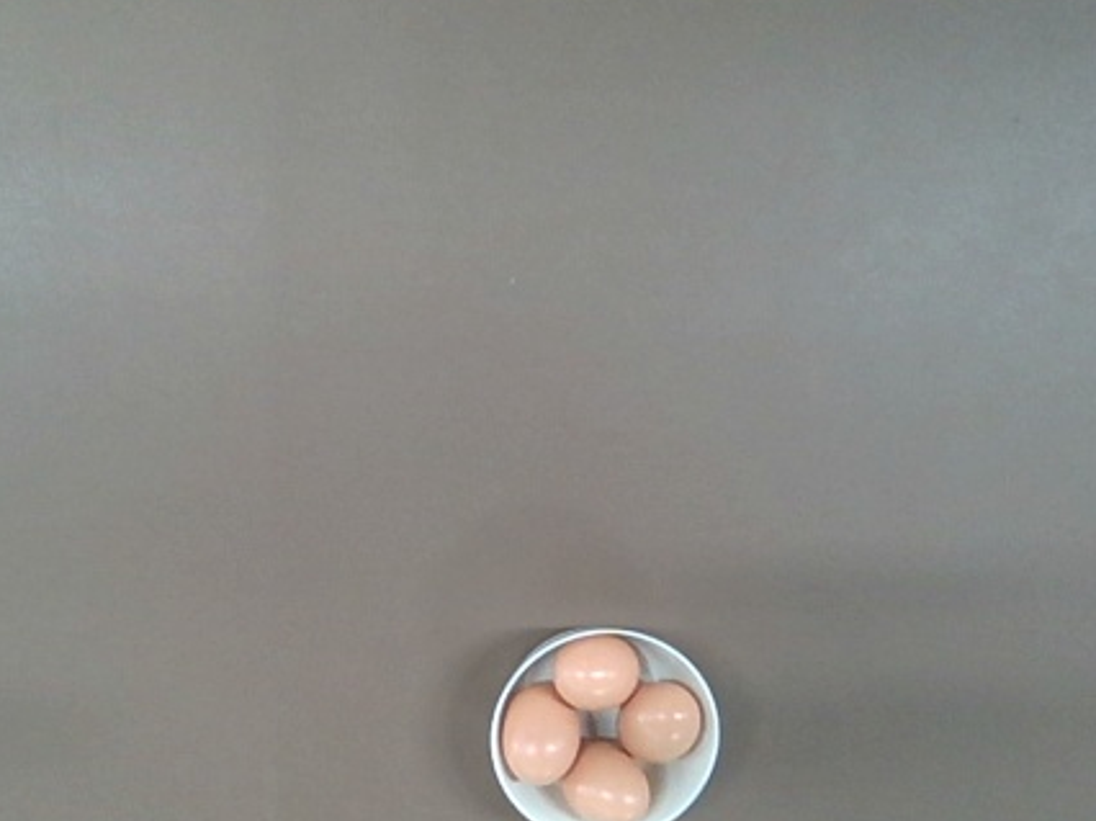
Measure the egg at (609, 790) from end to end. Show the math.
Real size ≈ 4.3 cm
Endpoints: (578, 759), (638, 819)
Size in pixels = sqrt((638 - 578)^2 + (819 - 759)^2) = 85 px
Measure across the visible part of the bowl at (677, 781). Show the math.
Real size ≈ 12.1 cm
Endpoints: (490, 736), (719, 736)
Size in pixels = 719 - 490 = 229 px
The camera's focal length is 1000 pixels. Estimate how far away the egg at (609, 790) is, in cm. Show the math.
Distance = focal length * real size / size in pixels = 1000 * 4.3 / 85 = 50.6 cm
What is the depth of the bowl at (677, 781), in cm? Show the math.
Distance = focal length * real size / size in pixels = 1000 * 12.1 / 229 = 52.8 cm
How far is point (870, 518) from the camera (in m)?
0.542
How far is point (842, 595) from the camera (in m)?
0.550
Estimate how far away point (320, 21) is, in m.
0.499
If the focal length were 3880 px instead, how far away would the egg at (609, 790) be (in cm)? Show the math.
Distance = focal length * real size / size in pixels = 3880 * 4.3 / 85 = 196.3 cm
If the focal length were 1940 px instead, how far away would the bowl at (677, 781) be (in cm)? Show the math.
Distance = focal length * real size / size in pixels = 1940 * 12.1 / 229 = 102.5 cm
